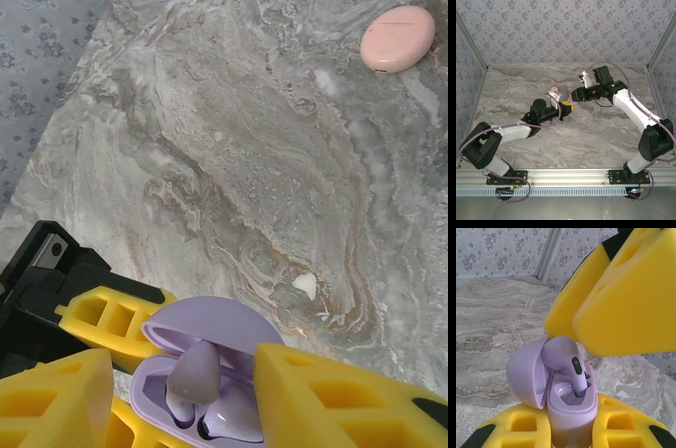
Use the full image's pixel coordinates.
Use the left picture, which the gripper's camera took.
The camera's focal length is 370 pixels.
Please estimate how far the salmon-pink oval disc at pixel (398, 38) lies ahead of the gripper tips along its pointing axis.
about 9.2 in
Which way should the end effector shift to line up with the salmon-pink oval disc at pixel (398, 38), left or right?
right
